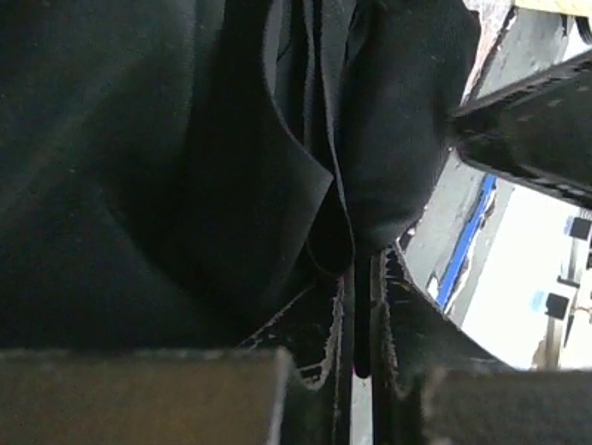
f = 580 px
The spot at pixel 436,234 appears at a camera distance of 23.2 centimeters.
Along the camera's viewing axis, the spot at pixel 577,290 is 81.6 centimeters out.
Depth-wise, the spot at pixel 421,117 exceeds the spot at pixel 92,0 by 5.8 centimeters.
